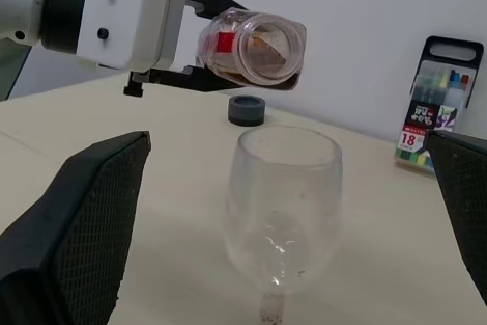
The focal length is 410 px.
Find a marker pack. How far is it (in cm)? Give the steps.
Position in the image: (436, 109)
Edge pixels: (420, 165), (455, 39)
Size in the image = √((455 − 420)² + (165 − 39)²) = 131 px
Actual size ≈ 18.8 cm
Depth = focal length × actual size / size in the image = 410 × 18.8 / 131 = 58.8 cm
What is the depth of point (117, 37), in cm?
18.0
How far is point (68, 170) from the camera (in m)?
0.073
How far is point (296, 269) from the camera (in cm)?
22.5
